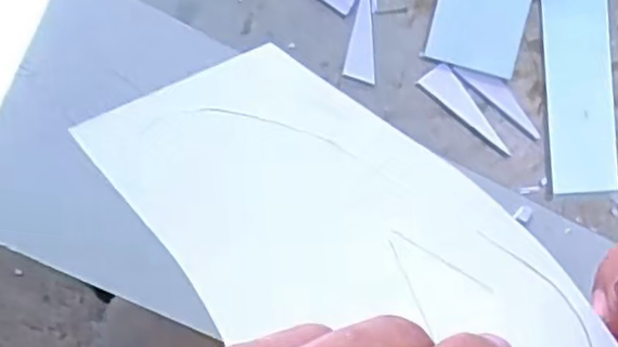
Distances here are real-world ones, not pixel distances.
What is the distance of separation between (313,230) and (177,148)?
0.047 meters

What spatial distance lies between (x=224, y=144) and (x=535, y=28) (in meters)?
0.256

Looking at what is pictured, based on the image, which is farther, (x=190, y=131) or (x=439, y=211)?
(x=190, y=131)

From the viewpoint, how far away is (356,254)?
20.1cm

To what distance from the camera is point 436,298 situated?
192mm

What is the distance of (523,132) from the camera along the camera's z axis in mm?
415

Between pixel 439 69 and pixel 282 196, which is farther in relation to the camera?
pixel 439 69

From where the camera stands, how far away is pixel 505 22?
1.353ft

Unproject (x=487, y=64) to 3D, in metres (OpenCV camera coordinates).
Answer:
(0.097, -0.059, 0.412)

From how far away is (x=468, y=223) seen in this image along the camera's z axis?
200mm

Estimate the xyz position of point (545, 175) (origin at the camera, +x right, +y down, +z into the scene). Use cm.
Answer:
(13.2, 0.1, 41.4)

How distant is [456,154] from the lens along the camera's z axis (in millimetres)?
415

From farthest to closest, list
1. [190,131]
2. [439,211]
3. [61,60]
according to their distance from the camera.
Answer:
[61,60], [190,131], [439,211]

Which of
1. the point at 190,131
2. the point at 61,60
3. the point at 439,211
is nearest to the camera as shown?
the point at 439,211

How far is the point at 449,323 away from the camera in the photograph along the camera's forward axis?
0.189m

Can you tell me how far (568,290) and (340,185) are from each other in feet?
0.220

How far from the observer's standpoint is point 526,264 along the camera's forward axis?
19.3 cm

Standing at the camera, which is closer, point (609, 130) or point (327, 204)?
point (327, 204)

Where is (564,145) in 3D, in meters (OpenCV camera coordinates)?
(0.141, -0.016, 0.412)

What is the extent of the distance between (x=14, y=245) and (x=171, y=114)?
0.674 feet

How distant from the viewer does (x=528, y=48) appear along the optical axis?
0.418 meters

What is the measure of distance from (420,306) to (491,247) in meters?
0.025

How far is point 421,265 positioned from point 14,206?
26.6cm
